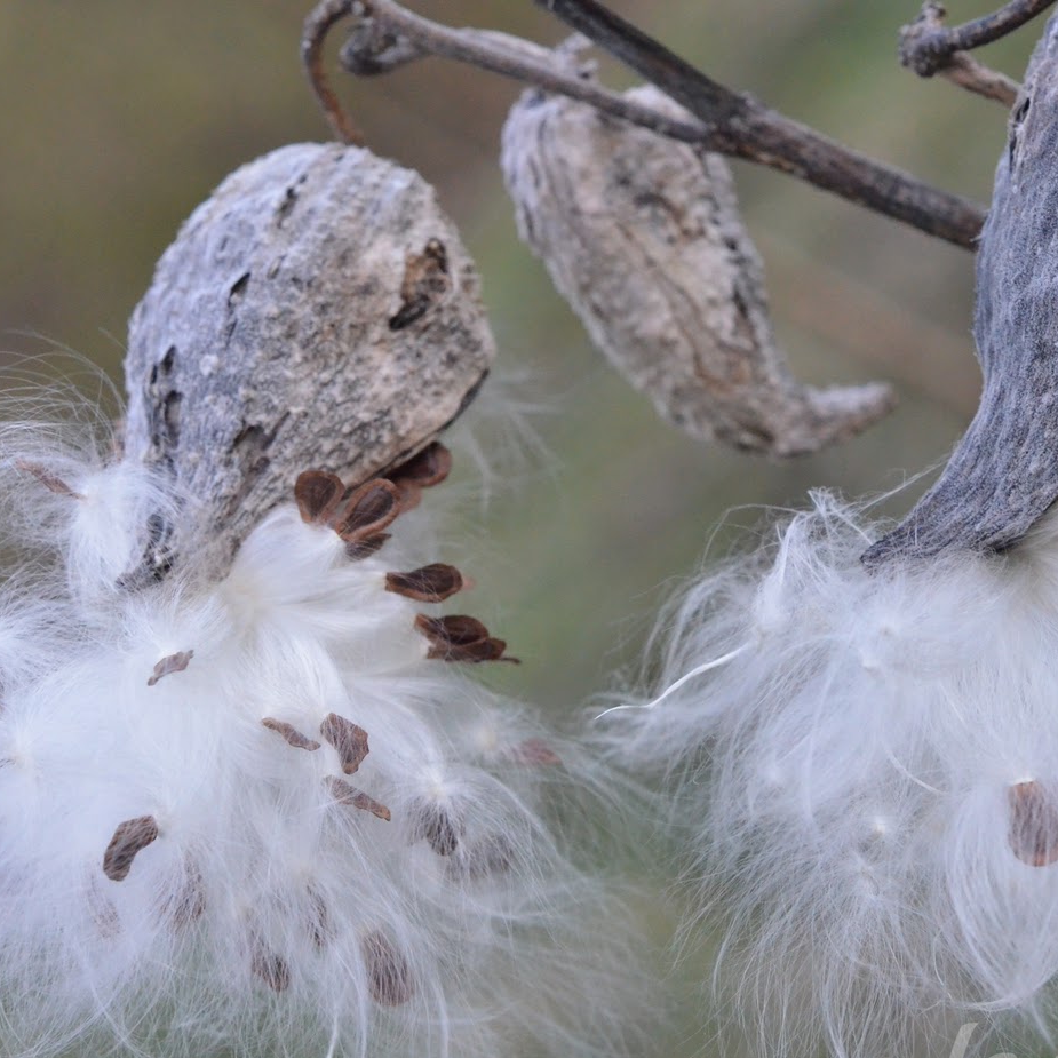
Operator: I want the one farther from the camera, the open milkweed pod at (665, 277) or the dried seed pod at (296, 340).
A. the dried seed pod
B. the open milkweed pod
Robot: B
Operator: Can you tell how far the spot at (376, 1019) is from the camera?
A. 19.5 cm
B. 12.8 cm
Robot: A
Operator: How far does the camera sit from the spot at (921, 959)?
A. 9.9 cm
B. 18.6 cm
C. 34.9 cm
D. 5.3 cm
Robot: B
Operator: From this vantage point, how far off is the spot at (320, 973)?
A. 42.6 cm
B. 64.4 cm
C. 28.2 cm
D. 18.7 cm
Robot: D
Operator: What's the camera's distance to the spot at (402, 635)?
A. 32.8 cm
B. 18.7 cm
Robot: B
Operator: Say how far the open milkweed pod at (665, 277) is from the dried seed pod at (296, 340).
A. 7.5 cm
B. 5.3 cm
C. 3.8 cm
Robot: B
